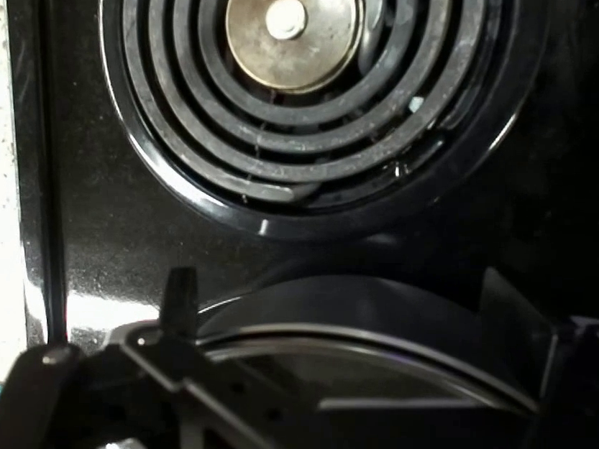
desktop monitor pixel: Not found
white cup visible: No
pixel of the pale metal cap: x=291, y=49
